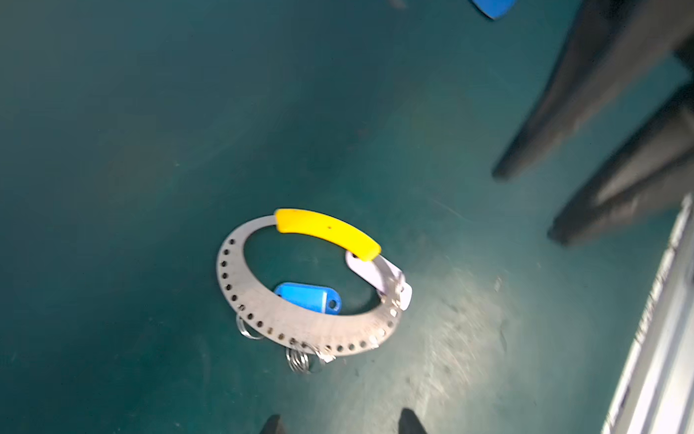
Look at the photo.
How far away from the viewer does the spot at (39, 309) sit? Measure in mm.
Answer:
roughly 201mm
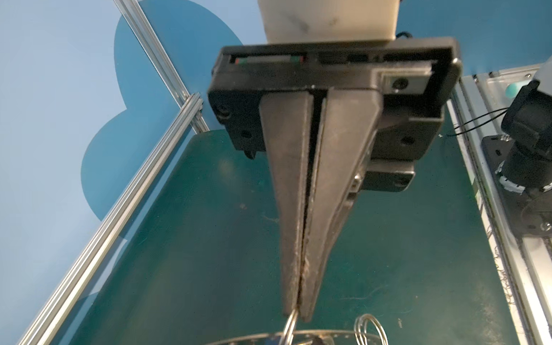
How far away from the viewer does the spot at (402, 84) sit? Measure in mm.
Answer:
roughly 100mm
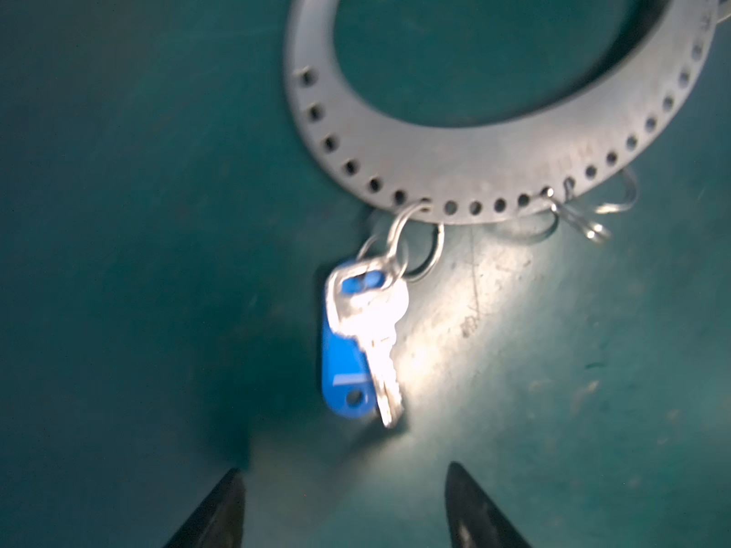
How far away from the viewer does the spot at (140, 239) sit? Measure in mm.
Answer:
roughly 79mm
